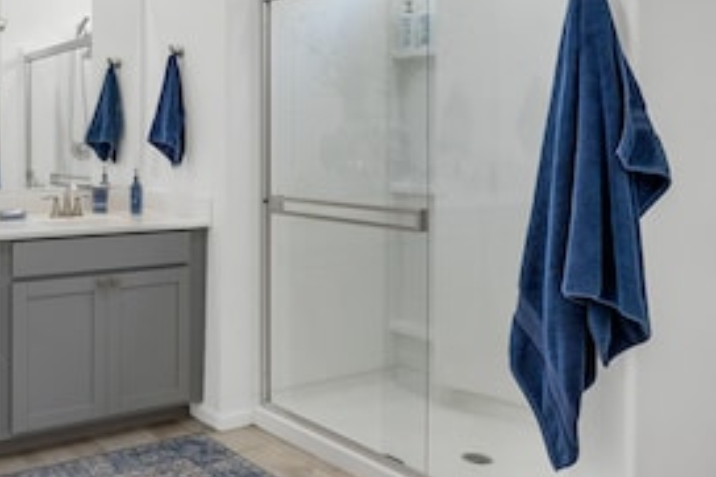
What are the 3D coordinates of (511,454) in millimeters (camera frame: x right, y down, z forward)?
(463, 667, 2875)

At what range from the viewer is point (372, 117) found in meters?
3.12

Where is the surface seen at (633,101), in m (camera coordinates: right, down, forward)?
(0.59, -0.31, 1.96)

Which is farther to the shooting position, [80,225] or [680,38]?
[80,225]

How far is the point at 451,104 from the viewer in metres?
2.82

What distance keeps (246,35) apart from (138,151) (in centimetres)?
81

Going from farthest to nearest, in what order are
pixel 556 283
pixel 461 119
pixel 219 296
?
pixel 219 296, pixel 461 119, pixel 556 283

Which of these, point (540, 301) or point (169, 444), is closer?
point (540, 301)

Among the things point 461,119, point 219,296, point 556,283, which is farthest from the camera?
point 219,296

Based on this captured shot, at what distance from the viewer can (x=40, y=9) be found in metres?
3.47

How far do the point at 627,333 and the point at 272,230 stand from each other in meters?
1.75

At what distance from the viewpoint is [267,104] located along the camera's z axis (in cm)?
345

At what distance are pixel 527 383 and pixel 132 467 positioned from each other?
1.53 metres

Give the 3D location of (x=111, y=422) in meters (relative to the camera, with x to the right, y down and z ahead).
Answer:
(-0.99, 0.73, 3.36)

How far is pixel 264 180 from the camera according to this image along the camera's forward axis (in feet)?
11.4

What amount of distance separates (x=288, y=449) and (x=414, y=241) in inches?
37.9

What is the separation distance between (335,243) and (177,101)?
36.7 inches

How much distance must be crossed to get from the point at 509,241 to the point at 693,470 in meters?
0.82

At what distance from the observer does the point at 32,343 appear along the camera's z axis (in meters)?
3.04

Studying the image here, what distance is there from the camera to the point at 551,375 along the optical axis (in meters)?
2.09

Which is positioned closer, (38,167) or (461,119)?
(461,119)

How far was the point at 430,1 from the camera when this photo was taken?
111 inches

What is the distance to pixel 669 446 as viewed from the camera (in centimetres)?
221
